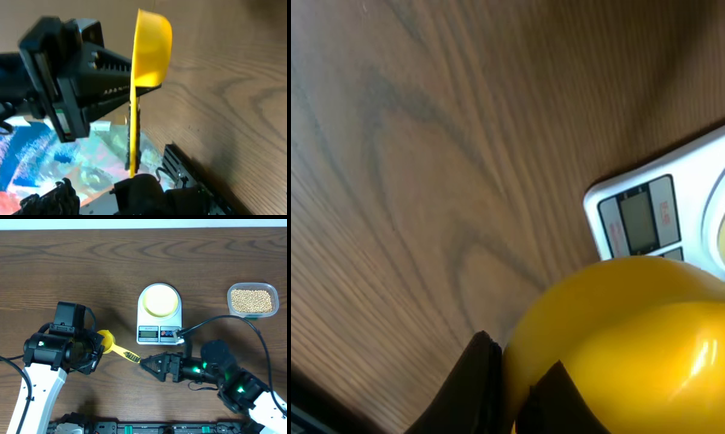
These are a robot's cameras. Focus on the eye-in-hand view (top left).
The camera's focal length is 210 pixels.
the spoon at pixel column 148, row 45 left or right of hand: Left.
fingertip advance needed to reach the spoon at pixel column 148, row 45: 4 in.
